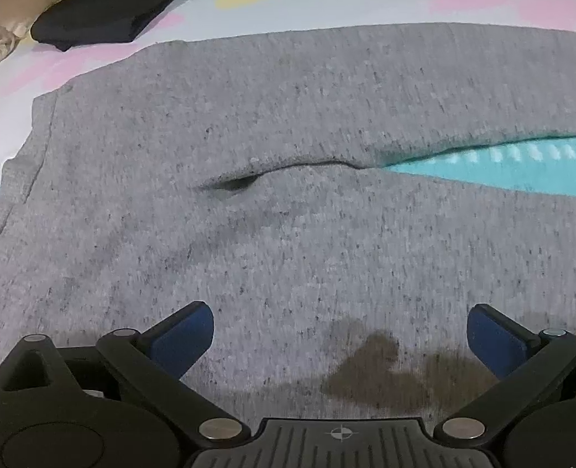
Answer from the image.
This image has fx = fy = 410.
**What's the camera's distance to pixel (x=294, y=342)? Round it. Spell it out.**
Eight inches

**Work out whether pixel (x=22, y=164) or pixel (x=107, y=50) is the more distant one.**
Pixel (x=107, y=50)

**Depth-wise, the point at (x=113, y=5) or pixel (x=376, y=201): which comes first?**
Pixel (x=376, y=201)

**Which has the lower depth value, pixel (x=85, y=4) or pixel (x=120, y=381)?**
Pixel (x=120, y=381)

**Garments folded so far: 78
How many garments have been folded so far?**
78 garments

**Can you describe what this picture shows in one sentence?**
A grey piece of fabric, possibly a garment, lies spread over a surface with patches of pink, white and turquoise, with a dark object at the top left and the two black gripper fingers at the bottom corners.

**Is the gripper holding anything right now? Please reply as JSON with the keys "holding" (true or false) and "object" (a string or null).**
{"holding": false, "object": null}

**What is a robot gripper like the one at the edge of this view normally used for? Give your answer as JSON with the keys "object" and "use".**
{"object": "gripper", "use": "grasping, holding and moving things"}

